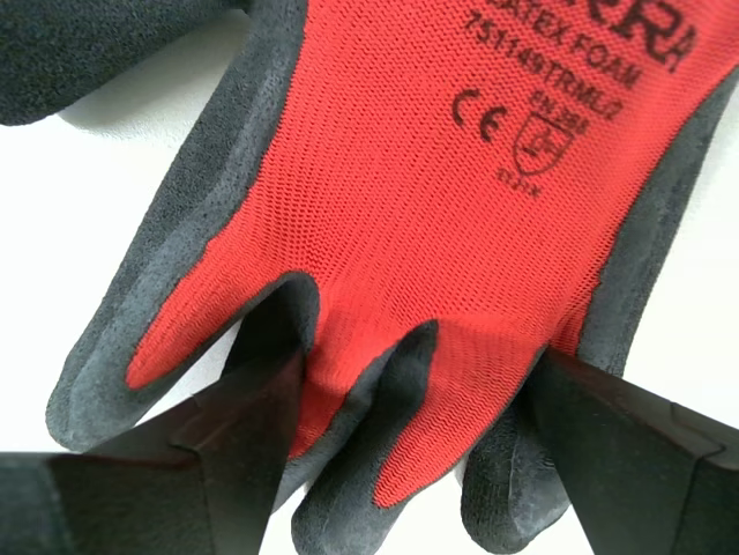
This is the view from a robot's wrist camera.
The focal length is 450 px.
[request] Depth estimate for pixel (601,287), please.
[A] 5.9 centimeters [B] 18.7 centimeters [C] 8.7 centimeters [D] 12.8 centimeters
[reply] C
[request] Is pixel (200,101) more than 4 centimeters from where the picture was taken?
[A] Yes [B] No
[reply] A
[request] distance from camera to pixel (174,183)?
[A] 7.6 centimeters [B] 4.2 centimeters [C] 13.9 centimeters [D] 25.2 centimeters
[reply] A
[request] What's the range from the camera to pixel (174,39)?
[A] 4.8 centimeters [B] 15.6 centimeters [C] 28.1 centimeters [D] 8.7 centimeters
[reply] D
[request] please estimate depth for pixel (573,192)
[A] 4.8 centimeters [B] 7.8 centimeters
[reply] B
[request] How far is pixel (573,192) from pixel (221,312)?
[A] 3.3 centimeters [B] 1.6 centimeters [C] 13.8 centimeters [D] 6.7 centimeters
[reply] D
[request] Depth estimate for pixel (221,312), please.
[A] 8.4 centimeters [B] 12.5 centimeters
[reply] A
